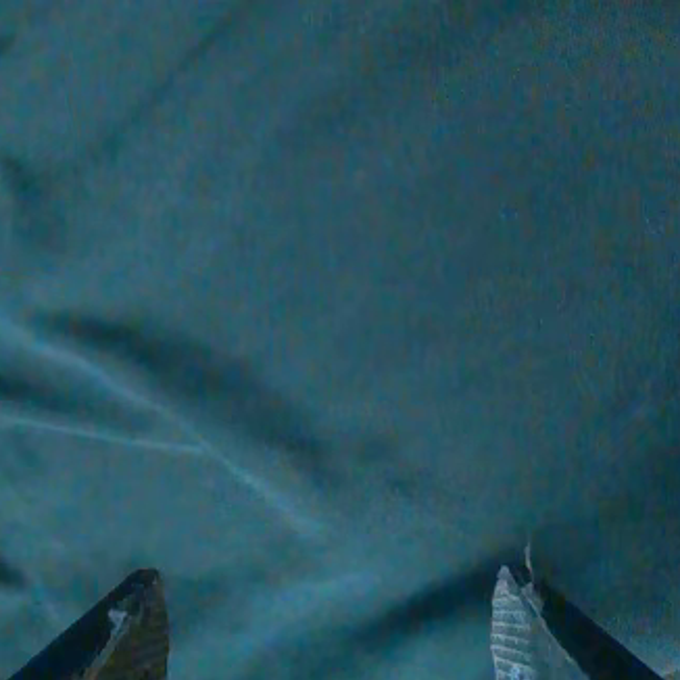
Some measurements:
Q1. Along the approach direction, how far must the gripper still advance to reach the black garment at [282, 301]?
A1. About 147 millimetres

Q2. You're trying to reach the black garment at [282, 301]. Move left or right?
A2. Left

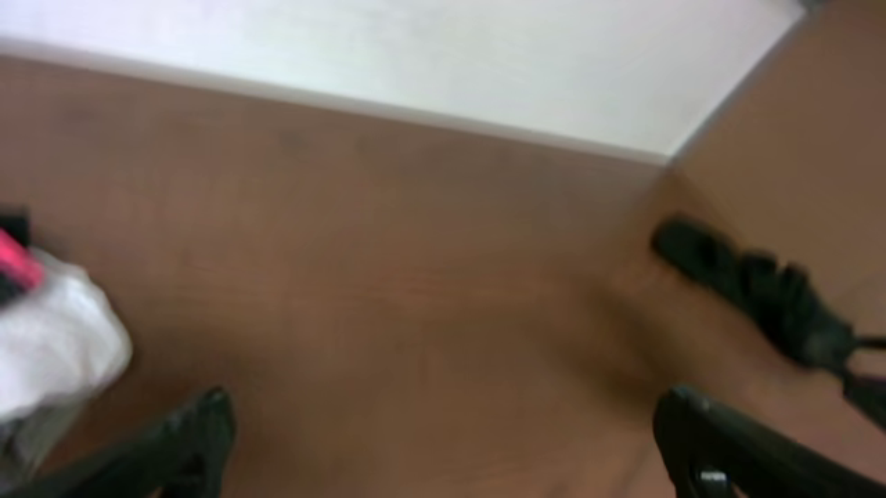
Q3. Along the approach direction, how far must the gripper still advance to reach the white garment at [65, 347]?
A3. About 113 millimetres

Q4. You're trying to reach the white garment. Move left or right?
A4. Left

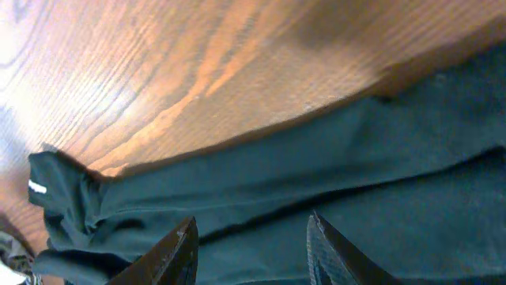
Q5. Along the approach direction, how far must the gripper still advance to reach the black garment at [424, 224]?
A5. About 55 millimetres

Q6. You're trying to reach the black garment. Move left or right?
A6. Right

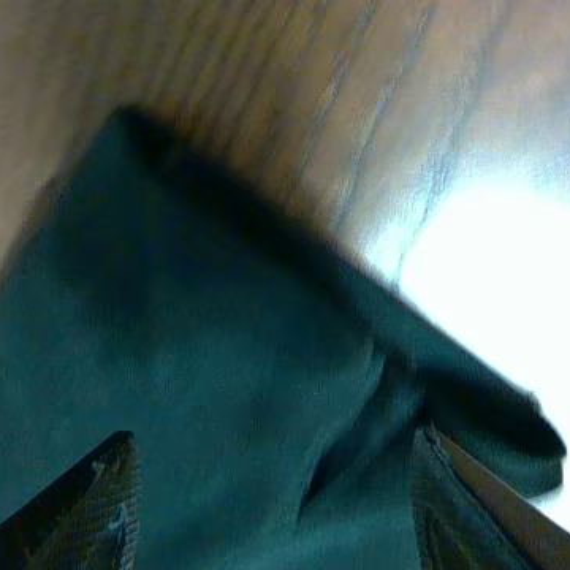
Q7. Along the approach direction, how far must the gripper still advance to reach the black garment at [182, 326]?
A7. About 61 millimetres

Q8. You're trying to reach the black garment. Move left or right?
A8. Left

